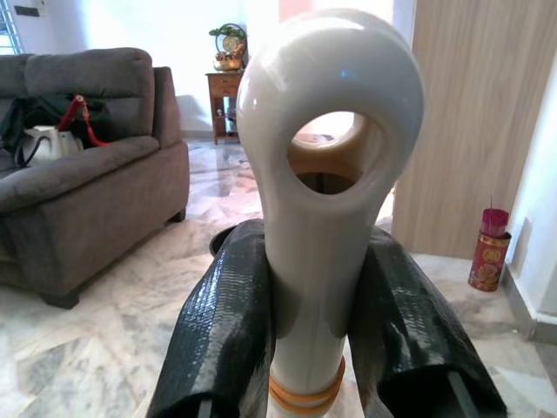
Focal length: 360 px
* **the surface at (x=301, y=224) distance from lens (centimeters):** 6.2
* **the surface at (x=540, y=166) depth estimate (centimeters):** 114.9
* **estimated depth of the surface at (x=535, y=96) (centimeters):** 116.8
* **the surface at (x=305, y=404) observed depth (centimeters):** 9.9
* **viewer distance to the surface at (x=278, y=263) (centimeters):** 7.0
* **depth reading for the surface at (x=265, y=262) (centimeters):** 7.2
